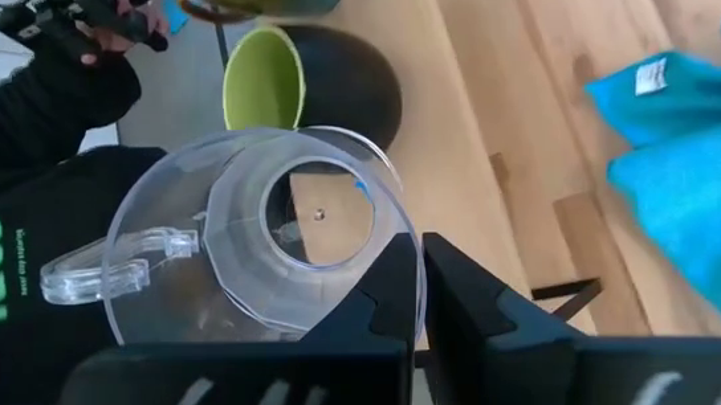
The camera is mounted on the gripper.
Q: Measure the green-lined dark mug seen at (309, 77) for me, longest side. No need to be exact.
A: Roughly 5 inches.
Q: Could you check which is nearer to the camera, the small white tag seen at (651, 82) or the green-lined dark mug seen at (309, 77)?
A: The green-lined dark mug, by the look of it.
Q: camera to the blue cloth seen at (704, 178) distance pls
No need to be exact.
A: Maybe 12 inches.
